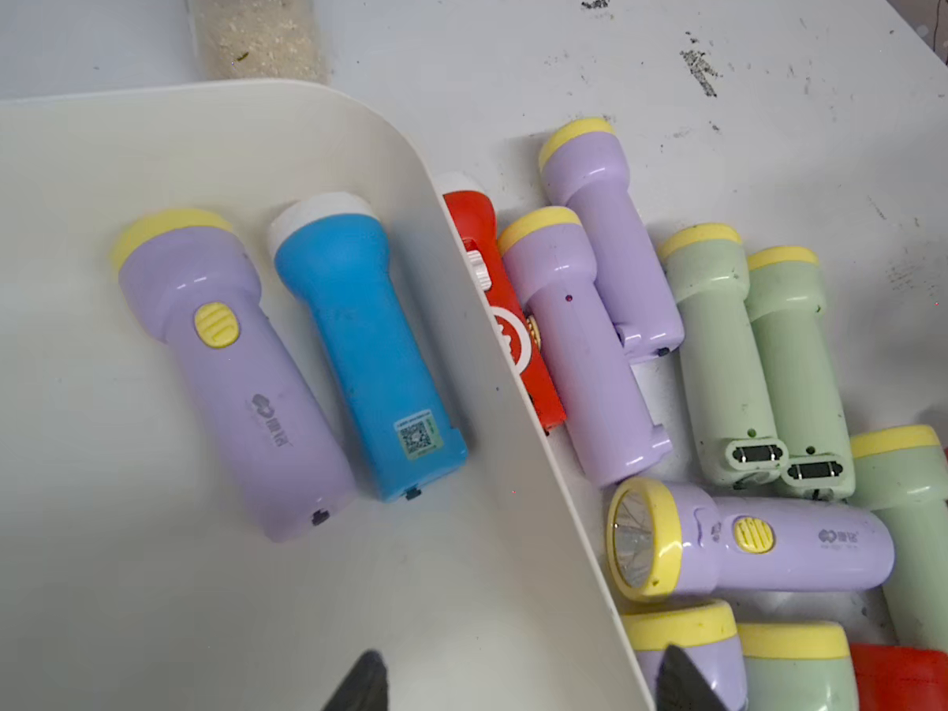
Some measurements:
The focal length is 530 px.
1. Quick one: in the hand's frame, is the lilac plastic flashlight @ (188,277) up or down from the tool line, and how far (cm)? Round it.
The gripper should go 3 centimetres up.
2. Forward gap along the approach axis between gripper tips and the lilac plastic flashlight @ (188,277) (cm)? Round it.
About 12 centimetres.
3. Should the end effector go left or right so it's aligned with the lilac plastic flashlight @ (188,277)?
That's left.
